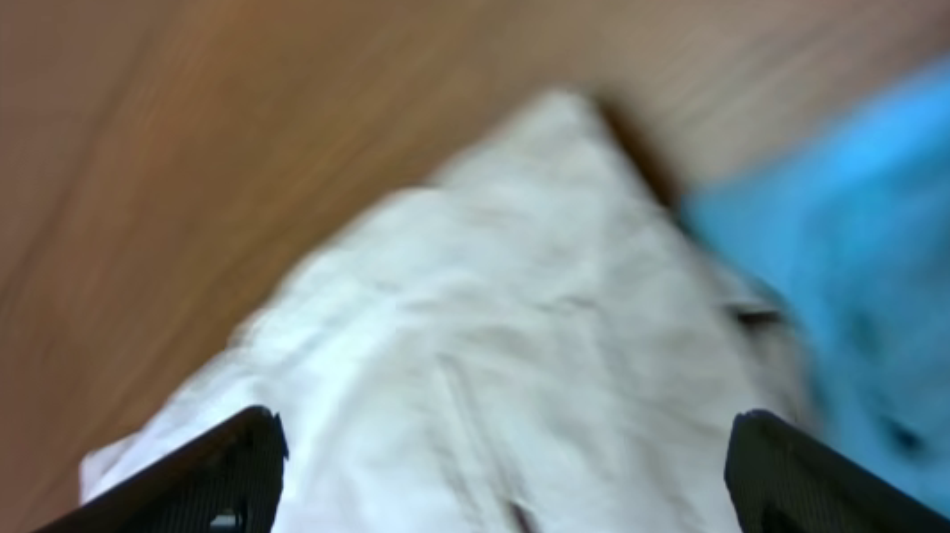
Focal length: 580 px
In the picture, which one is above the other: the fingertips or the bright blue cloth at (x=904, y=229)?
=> The bright blue cloth at (x=904, y=229).
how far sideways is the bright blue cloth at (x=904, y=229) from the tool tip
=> 11.5 cm right.
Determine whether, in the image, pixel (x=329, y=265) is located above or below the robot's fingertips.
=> Above.
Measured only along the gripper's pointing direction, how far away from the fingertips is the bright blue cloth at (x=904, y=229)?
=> 8.0 cm.
